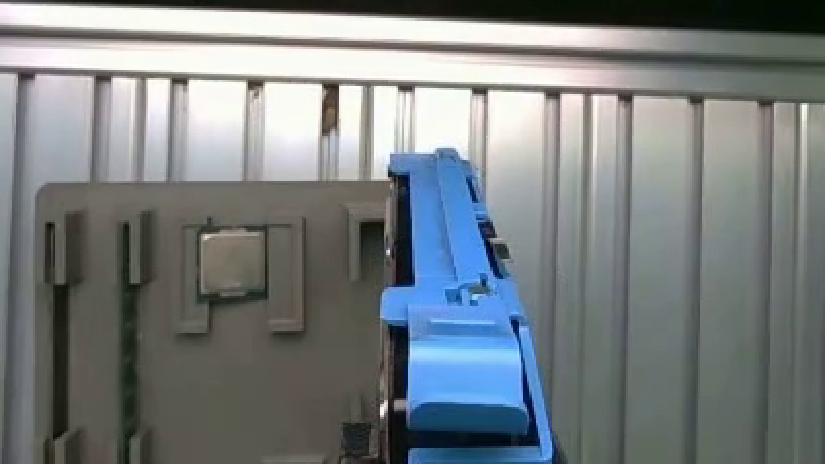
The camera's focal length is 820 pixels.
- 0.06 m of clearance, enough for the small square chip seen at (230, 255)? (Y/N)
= Y
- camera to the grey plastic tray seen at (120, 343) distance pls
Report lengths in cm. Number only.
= 39.3
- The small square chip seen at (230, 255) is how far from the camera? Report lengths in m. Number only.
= 0.408
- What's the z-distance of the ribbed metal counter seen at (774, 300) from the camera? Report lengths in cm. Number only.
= 44.2
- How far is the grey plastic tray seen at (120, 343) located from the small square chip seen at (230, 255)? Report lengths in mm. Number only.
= 67
